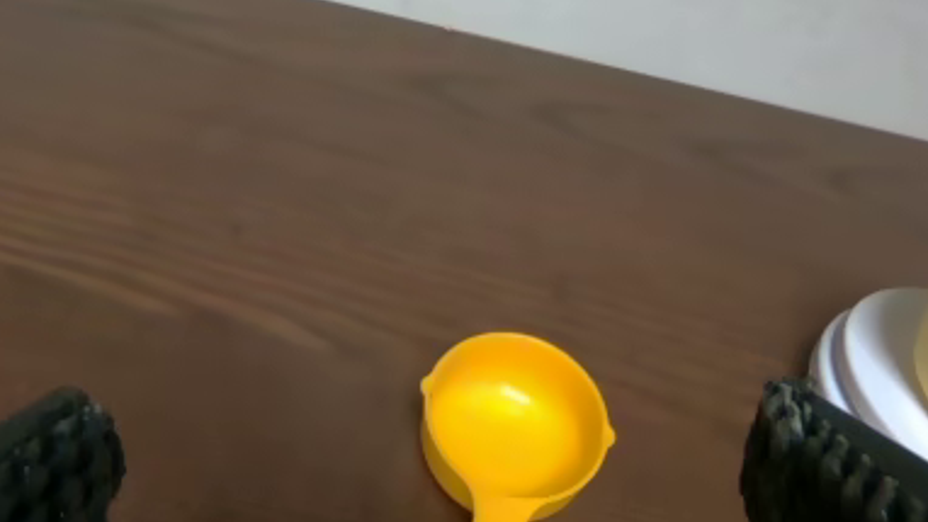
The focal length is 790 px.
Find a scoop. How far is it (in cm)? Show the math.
Location: (511, 433)
Edges: (436, 476), (612, 440)
Apparent size = sqrt((612 - 436)^2 + (476 - 440)^2) = 180 px
Physical size: about 6.1 cm
Depth = focal length * physical size / apparent size = 790 * 6.1 / 180 = 26.8 cm
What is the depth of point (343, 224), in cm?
38.8
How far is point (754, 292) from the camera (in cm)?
40.8
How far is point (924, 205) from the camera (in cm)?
52.5
